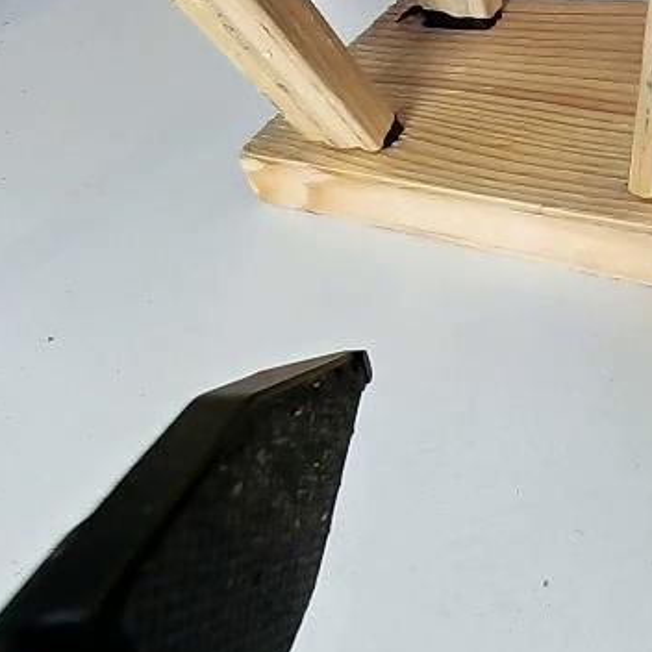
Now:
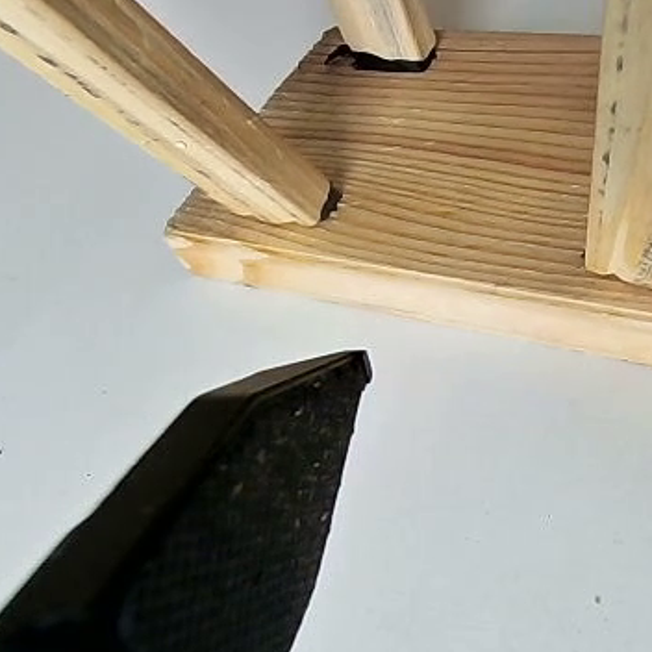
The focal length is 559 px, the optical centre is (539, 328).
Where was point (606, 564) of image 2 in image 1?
[569, 565]
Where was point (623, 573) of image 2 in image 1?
[584, 578]
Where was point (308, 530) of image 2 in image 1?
on the gripper
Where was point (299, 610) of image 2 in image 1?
on the gripper
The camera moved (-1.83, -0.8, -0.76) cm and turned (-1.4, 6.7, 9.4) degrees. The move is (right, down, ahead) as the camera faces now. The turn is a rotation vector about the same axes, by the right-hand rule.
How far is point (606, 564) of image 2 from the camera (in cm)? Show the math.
Match in image 1: (569, 565)
Lens distortion: small
With the camera's turn undone = (569, 565) rotated by (1.4, -6.7, -9.4) degrees = (541, 546)
Disparity in x = 541 - 606 = -65 px
Pixels from centre = 541 - 539 = 2 px
Depth = (focal length * move right - pixels from centre * move ahead) / disparity = (559 * (-1.83) - 2 * (-0.76)) / (-65) = (-1022.97 - (-1.52)) / (-65) = -1021.45 / (-65) = 15.7 cm
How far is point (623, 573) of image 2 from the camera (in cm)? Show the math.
Match in image 1: (584, 578)
Lens distortion: small
With the camera's turn undone = (584, 578) rotated by (1.4, -6.7, -9.4) degrees = (557, 555)
Disparity in x = 557 - 623 = -66 px
Pixels from centre = 557 - 539 = 18 px
Depth = (focal length * move right - pixels from centre * move ahead) / disparity = (559 * (-1.83) - 18 * (-0.76)) / (-66) = (-1022.97 - (-13.68)) / (-66) = -1009.29 / (-66) = 15.3 cm
